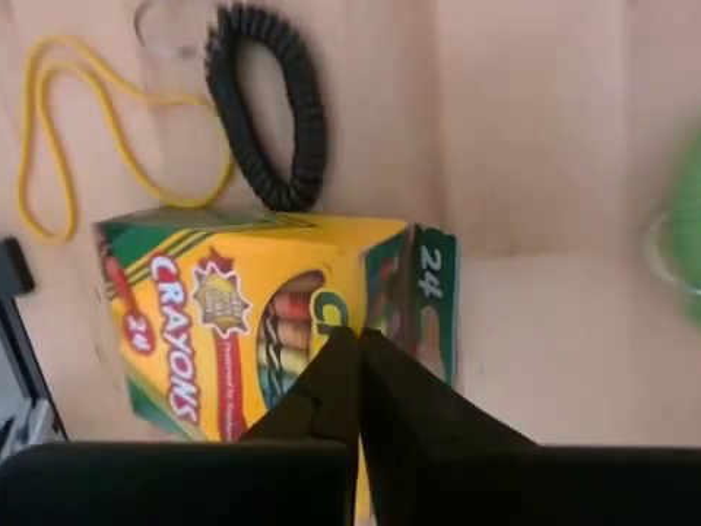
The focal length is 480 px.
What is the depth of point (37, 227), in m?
0.197
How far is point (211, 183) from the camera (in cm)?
16.2
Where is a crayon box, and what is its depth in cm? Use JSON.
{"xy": [232, 284], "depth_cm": 12.5}
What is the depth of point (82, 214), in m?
0.187
